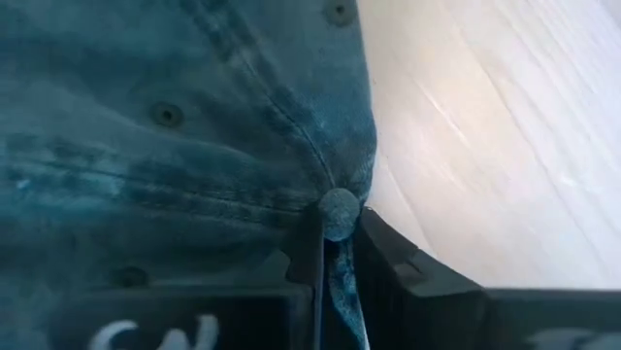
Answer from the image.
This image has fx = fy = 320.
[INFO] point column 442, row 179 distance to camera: 4.4 inches
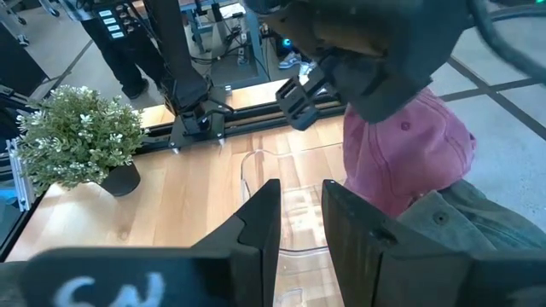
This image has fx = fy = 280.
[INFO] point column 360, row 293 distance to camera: 2.8 inches
